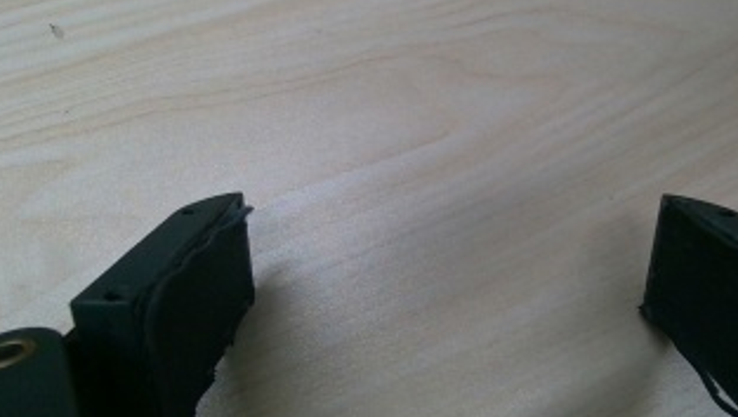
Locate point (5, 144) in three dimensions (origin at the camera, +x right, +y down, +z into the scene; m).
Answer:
(-0.086, -0.015, 0.127)

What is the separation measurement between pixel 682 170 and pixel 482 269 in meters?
0.05

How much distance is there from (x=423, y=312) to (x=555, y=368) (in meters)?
0.03

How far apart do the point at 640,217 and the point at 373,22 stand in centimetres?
8.4

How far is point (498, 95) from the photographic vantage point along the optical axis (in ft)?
0.41

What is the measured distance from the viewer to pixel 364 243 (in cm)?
10.9

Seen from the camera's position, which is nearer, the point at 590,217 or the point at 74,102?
the point at 590,217

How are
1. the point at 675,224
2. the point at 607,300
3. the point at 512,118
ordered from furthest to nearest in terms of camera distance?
1. the point at 512,118
2. the point at 607,300
3. the point at 675,224

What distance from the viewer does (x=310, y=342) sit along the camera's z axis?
0.330 feet

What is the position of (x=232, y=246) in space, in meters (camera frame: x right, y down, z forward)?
(-0.021, 0.006, 0.083)

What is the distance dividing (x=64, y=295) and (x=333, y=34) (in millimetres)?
88

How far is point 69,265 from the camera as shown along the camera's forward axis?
0.366 ft

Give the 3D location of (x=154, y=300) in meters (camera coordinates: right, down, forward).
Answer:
(-0.026, 0.011, 0.063)

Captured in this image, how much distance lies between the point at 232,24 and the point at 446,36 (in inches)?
2.30

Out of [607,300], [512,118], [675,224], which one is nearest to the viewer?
[675,224]

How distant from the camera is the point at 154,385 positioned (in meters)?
0.06

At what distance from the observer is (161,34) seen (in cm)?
14.1

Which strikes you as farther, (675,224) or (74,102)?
(74,102)

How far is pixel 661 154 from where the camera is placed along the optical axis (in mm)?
113

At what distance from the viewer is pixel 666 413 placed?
0.09 m

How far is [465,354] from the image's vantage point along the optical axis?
9.7 centimetres

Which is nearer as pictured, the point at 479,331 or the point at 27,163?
the point at 479,331

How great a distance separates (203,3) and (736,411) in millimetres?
158
